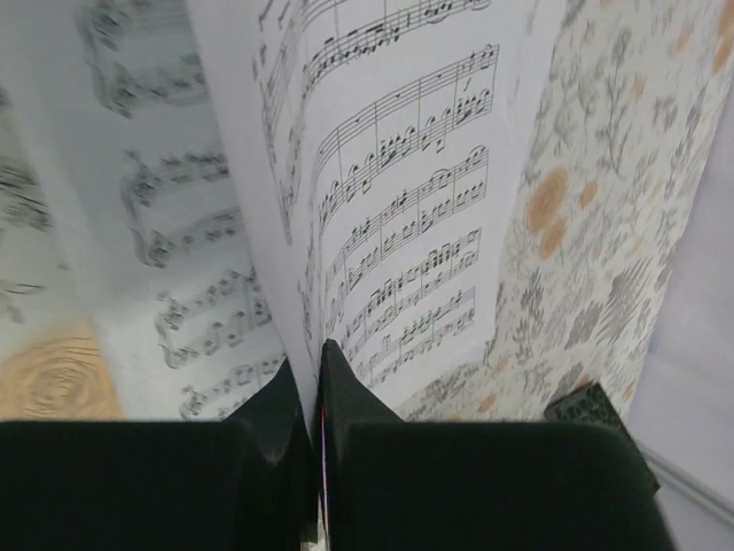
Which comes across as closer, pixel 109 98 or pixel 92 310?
pixel 109 98

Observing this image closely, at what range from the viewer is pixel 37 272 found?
120 mm

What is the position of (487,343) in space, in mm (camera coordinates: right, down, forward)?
(81, 46, 341)

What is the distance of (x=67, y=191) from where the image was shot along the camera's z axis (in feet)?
0.382

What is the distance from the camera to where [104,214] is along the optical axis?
125 mm

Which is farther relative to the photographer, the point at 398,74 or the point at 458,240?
the point at 458,240

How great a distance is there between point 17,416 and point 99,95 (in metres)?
0.095

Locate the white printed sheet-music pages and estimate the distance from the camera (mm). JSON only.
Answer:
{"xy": [388, 195], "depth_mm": 201}

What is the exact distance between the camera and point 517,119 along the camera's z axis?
238 mm

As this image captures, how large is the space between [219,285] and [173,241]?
0.025 meters

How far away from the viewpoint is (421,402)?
0.313 meters

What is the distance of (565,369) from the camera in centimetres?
50.8

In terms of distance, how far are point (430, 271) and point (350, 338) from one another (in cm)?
5.5

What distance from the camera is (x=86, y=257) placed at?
0.417 feet

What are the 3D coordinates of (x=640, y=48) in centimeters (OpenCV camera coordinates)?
(15.2, -12.7, 28.9)

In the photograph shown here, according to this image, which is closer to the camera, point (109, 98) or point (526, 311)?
point (109, 98)

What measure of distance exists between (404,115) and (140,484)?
0.569 feet

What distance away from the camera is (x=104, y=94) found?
11.3 cm
